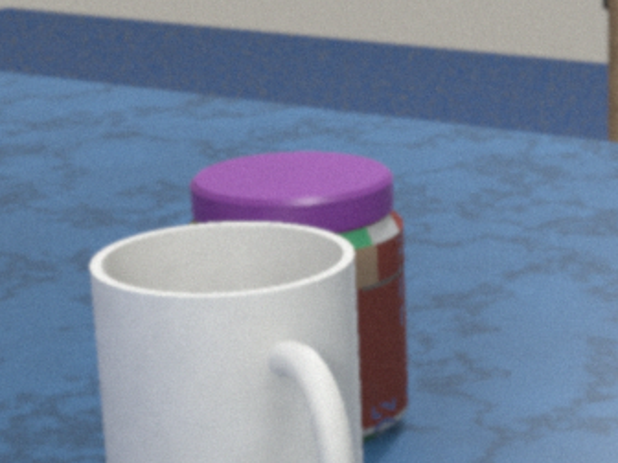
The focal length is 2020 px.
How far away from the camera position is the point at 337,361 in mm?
600

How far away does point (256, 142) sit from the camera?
1.242 m

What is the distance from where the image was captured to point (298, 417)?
1.944 feet

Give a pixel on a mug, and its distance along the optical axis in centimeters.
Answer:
(232, 429), 58.7 centimeters

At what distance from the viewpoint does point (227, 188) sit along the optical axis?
0.740 m
